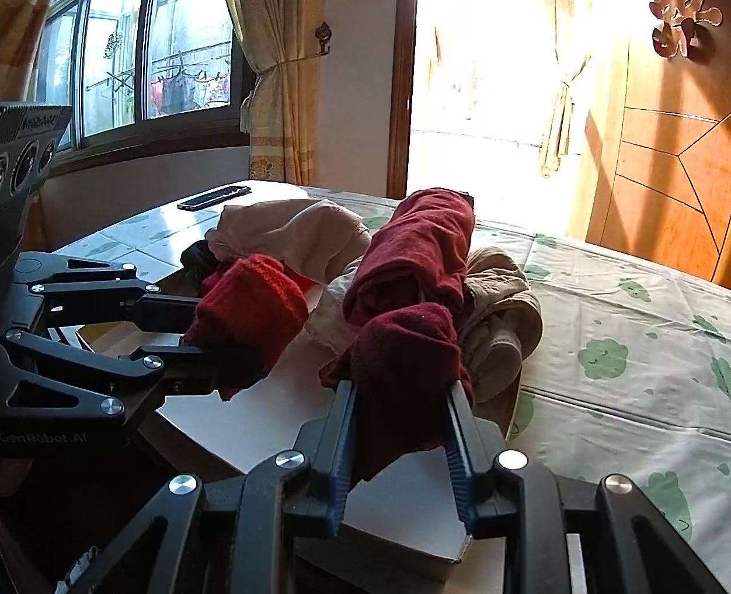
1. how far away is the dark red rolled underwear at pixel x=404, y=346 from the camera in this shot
12.0 cm
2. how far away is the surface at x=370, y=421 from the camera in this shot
11.7 cm
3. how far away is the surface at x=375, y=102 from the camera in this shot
101.6 cm
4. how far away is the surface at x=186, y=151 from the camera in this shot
111.6 cm
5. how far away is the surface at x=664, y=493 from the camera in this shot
12.3 cm
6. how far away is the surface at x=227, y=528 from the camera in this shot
6.6 cm
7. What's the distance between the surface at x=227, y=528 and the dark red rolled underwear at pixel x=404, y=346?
7.9 cm
